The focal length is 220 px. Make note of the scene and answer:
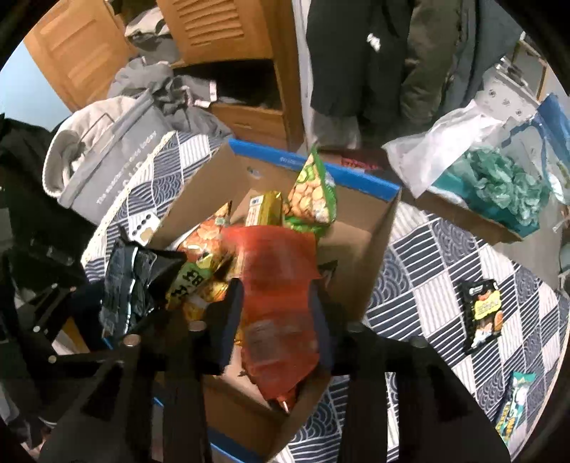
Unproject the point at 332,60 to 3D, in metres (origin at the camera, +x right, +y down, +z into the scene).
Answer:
(0.115, -0.343, 0.337)

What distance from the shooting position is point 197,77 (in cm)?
71.3

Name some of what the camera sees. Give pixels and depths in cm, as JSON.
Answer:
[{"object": "orange-red snack packet", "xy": [281, 291], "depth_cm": 16.8}]

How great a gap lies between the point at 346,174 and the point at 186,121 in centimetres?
73.1

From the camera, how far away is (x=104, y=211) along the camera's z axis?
0.412 metres

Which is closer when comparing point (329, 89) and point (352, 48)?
point (352, 48)

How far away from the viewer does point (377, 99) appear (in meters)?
0.376

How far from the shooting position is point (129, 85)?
0.504 m

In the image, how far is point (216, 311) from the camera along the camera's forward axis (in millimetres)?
93

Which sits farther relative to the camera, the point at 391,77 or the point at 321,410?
the point at 391,77

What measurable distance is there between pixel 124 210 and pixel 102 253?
107mm

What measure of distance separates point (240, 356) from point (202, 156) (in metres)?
0.372

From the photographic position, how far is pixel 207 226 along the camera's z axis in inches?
9.75

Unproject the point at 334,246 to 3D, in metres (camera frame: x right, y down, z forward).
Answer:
(0.080, 0.022, 0.293)

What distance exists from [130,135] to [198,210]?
0.341m

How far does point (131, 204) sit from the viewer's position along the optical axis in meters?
0.400

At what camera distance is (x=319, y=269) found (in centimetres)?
20.3

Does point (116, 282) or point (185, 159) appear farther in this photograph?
point (185, 159)
